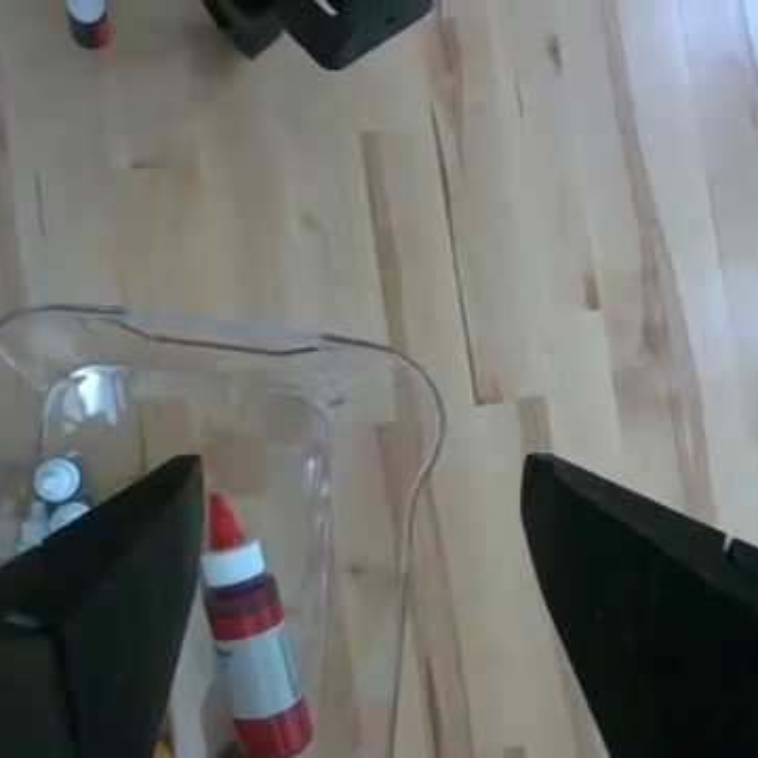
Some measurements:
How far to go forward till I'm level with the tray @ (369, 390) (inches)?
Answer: 9
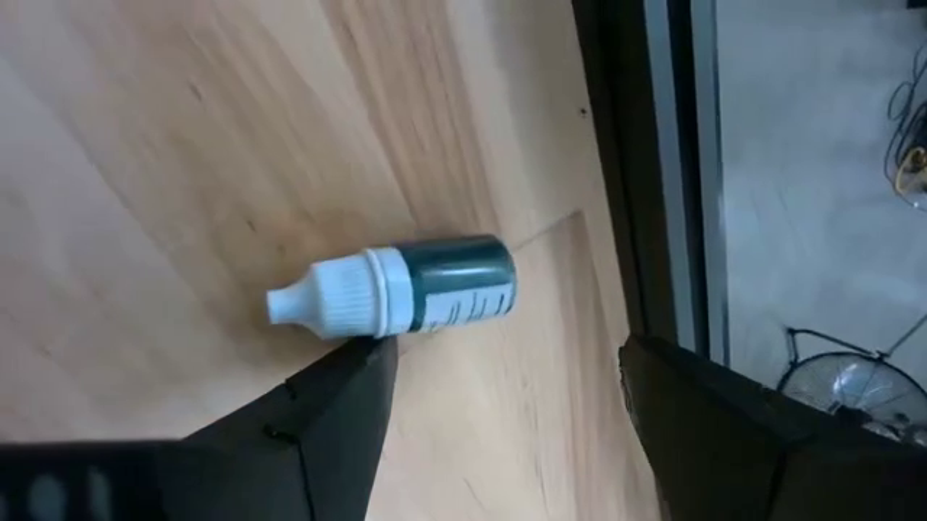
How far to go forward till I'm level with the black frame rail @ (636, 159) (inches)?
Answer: 2
